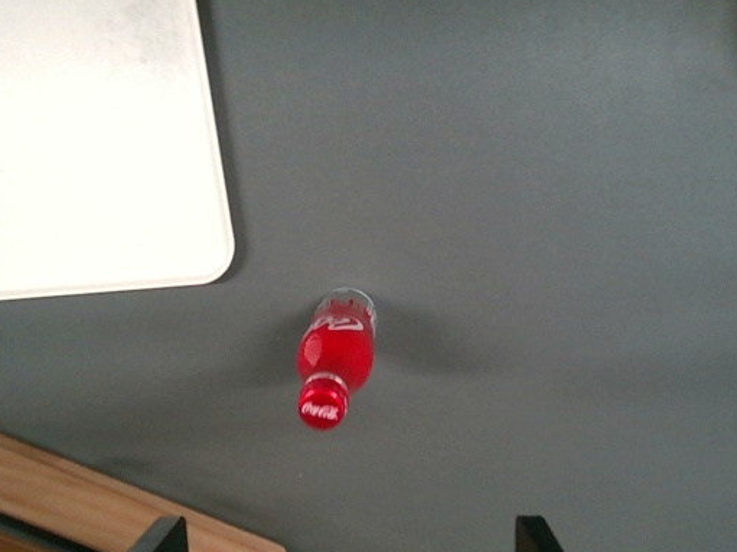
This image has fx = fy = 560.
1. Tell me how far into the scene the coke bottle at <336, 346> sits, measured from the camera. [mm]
358 mm
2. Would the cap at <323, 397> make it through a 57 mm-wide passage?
Yes
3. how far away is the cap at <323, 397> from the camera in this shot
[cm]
31.1 cm
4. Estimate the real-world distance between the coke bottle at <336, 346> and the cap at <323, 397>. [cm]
5.4 cm
